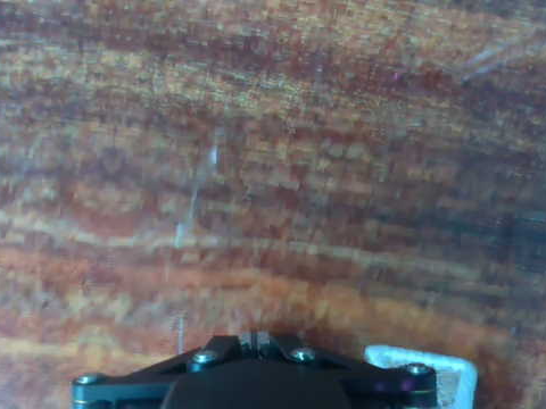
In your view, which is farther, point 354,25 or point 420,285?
point 420,285

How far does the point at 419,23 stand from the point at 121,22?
0.144m

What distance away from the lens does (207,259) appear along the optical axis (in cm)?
26.3

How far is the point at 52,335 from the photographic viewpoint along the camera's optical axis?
264 millimetres

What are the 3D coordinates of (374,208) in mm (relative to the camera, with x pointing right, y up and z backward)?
(52, -2, -264)

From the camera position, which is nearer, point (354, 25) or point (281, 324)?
point (354, 25)

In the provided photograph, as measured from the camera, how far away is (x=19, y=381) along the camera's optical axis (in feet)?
0.876

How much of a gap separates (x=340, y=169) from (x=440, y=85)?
64 millimetres

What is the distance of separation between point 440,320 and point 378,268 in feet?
0.146

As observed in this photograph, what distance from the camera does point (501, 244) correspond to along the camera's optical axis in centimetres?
27.0

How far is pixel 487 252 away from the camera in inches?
10.66

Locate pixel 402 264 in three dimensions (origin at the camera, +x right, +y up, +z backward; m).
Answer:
(0.067, -0.031, -0.269)

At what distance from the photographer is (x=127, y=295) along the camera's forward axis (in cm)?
26.3

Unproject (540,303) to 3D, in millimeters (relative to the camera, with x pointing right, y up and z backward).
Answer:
(142, -53, -277)

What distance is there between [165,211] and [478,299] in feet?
0.556

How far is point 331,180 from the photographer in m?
0.261

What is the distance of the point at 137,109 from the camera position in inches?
9.84

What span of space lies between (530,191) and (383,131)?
0.083m

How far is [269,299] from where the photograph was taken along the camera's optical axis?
268mm

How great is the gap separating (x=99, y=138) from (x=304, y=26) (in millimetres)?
114
